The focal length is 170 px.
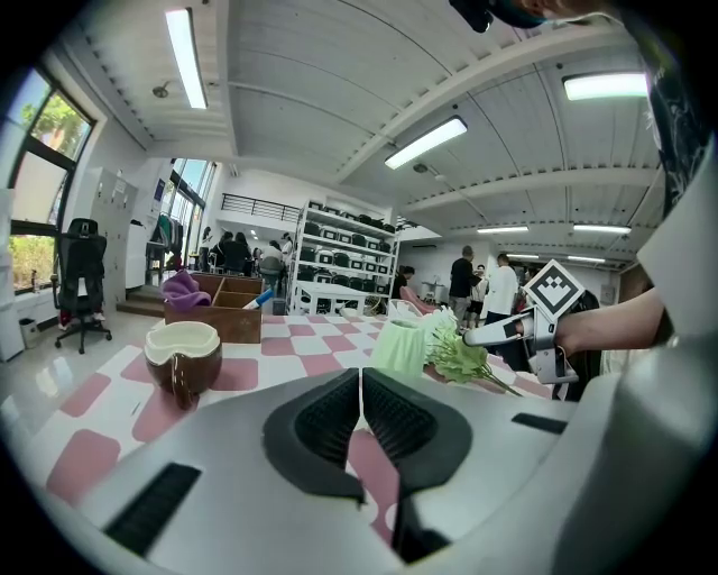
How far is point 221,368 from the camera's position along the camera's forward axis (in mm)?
195

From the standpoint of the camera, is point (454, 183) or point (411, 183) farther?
point (411, 183)

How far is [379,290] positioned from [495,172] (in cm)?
299.2

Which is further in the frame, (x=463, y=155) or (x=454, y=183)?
(x=454, y=183)

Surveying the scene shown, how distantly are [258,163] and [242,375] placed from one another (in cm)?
348.5

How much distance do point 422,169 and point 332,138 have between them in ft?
4.56

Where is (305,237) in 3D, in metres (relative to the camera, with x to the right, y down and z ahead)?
(-0.817, -0.771, 2.523)

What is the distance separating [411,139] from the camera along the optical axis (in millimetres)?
1825

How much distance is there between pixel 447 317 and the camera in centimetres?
31.5

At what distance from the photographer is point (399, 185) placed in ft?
10.32

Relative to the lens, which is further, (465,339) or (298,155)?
(298,155)

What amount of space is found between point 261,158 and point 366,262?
8.834 feet

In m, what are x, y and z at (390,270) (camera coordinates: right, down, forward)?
(0.712, -0.367, 3.632)

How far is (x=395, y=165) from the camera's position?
79.21 inches

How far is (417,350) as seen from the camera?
0.14 meters

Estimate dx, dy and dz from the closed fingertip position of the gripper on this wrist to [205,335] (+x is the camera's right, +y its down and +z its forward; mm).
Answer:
(-200, 8, 58)

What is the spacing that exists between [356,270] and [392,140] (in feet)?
6.87

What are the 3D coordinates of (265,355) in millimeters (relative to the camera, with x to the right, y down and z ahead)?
(-165, 122, 267)

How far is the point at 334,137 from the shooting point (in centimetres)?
200.2

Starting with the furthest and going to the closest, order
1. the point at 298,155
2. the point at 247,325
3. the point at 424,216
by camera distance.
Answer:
the point at 424,216 → the point at 298,155 → the point at 247,325

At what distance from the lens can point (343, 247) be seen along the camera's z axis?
10.266ft

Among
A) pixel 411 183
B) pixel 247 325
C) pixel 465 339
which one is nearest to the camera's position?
pixel 465 339

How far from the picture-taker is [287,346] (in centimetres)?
31.9

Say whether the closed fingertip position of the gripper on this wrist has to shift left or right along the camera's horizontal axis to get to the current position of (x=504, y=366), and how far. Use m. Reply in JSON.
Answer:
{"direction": "right", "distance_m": 0.351}

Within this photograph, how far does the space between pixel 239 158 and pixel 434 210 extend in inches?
169.28

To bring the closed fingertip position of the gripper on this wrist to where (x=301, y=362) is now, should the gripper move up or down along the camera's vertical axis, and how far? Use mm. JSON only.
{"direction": "down", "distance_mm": 78}

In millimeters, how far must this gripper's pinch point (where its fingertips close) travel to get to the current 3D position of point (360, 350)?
261
